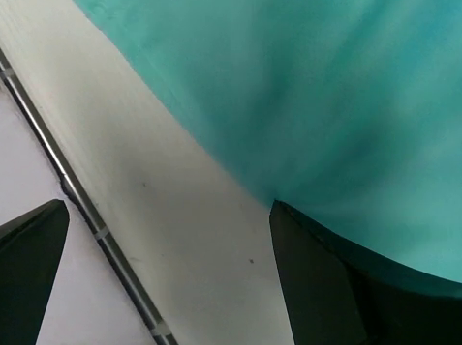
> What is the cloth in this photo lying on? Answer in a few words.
A pale, flat surface
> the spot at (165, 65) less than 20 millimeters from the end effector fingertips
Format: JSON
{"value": false}
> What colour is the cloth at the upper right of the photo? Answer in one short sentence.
The cloth is teal.
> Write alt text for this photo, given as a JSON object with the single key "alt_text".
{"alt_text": "Close-up of teal fabric on a whitish surface, with two black gripper fingers at the bottom and a dark strip running diagonally on the left."}
